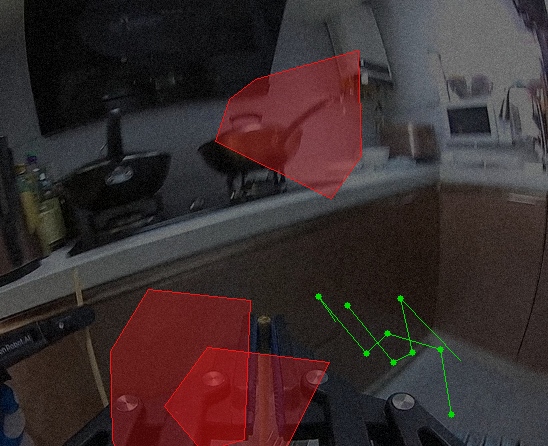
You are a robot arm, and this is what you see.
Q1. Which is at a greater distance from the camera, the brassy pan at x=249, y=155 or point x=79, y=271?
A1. The brassy pan at x=249, y=155.

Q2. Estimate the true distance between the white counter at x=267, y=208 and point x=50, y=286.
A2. 16.6 inches.

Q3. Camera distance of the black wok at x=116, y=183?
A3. 21.7 inches.

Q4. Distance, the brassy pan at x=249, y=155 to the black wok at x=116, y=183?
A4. 14.1 inches.

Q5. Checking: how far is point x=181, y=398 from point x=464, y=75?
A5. 66.1 inches.

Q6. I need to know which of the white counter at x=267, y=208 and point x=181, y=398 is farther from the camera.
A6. The white counter at x=267, y=208.

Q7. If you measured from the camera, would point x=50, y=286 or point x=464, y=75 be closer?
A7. Point x=50, y=286.

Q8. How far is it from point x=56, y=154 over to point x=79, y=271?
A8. 26.8 inches.

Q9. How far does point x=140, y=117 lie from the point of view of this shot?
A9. 35.4 inches.

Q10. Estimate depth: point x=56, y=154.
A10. 29.3 inches.

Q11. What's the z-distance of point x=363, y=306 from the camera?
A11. 29.5 inches.

